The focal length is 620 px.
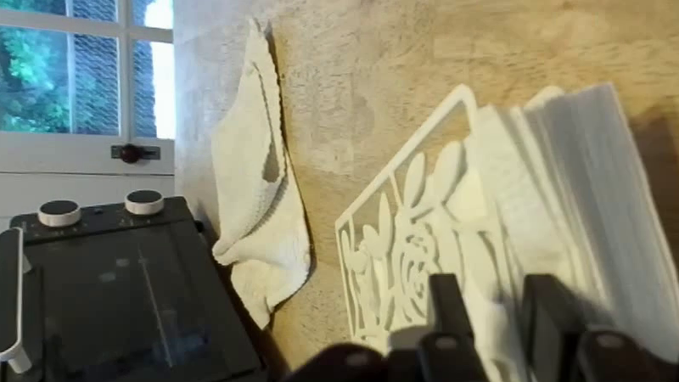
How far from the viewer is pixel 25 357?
1.499 ft

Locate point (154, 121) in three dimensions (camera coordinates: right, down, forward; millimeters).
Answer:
(-569, -210, 1986)

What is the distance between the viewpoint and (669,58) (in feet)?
0.636

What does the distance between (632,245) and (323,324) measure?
31.6 centimetres

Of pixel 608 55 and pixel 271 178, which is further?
pixel 271 178

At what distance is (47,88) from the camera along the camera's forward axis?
73.78 inches

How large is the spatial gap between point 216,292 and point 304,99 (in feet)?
0.692

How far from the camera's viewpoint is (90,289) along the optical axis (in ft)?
1.868

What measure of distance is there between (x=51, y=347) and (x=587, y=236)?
1.506 feet

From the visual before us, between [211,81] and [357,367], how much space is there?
0.659m

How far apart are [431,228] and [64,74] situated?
1836mm

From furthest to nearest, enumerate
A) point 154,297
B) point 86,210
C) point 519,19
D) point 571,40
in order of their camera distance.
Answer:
point 86,210
point 154,297
point 519,19
point 571,40

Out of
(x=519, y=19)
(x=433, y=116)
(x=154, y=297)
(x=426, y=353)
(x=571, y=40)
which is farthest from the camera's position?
(x=154, y=297)

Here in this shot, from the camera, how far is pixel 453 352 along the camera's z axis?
12.0cm

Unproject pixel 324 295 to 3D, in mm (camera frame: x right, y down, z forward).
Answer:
(-10, 76, 445)

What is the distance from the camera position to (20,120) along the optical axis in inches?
72.09

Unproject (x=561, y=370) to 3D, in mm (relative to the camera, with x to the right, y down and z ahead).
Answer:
(48, 39, 130)

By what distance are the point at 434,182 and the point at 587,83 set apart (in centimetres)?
9.4

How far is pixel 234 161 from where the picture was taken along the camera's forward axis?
584 mm

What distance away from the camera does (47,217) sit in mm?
664

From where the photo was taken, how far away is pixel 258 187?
516 millimetres

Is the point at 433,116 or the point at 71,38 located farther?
the point at 71,38

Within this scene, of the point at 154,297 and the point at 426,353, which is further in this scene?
the point at 154,297
